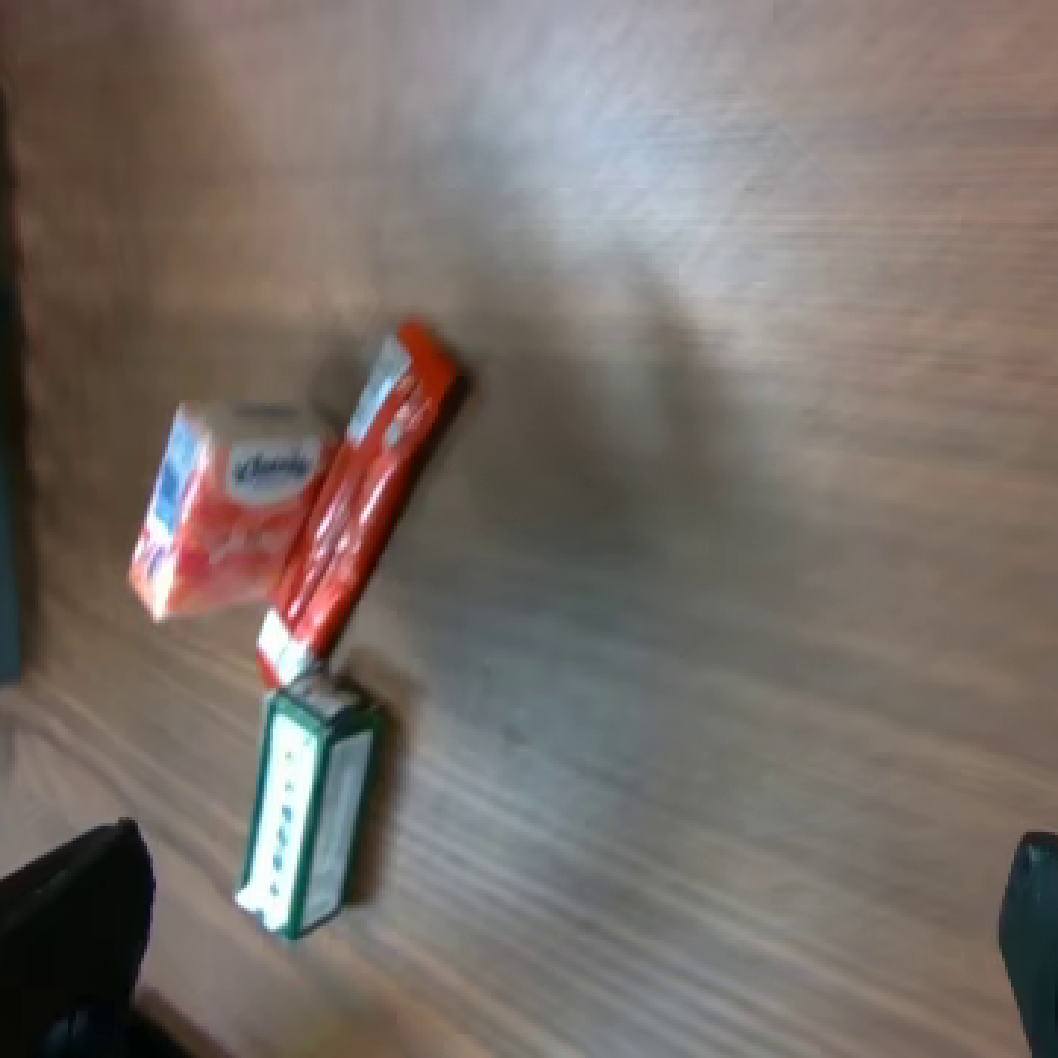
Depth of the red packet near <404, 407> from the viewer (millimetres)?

297 millimetres

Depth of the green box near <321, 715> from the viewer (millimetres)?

321 millimetres

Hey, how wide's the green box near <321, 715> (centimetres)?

3.6 centimetres

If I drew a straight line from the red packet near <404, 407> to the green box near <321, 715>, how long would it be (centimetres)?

10.9 centimetres

